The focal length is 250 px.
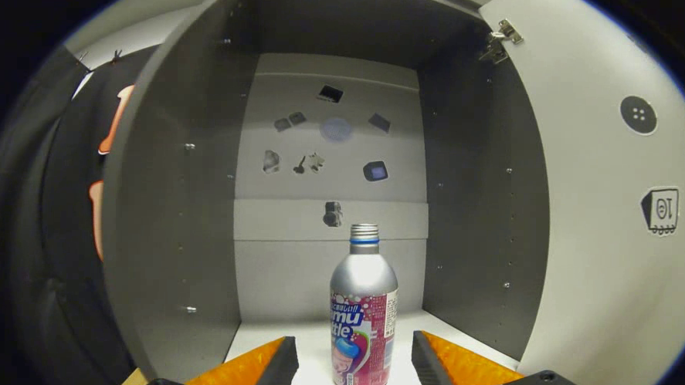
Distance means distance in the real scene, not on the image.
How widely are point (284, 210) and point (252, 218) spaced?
6.0cm

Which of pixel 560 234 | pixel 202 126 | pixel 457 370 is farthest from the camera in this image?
pixel 202 126

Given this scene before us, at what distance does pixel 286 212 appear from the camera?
16.76 inches

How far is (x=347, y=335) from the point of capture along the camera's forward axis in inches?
7.12

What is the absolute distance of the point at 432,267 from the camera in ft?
1.385

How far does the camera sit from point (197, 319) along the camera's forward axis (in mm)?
189

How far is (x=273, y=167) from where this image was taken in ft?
1.439

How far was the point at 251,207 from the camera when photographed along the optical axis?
16.28 inches

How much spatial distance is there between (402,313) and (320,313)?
0.159 meters

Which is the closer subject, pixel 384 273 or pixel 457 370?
pixel 457 370

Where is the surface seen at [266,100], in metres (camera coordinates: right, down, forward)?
(-0.151, -0.212, 0.451)

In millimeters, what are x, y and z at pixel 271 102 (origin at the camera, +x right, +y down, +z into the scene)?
(-140, -207, 453)

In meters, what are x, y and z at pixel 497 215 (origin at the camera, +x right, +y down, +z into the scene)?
(0.203, 0.028, 0.282)

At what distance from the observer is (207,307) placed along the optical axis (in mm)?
226

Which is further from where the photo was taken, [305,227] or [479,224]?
[305,227]

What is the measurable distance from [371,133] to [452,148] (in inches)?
6.46

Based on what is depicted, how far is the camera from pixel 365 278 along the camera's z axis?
7.46 inches

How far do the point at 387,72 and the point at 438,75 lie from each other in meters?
0.126

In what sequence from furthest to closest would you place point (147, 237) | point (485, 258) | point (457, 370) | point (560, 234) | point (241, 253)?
point (241, 253), point (485, 258), point (560, 234), point (147, 237), point (457, 370)

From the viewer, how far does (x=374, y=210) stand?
455 mm

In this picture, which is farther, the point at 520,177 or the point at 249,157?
the point at 249,157

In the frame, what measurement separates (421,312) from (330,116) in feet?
1.540

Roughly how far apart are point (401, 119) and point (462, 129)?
16.0 cm
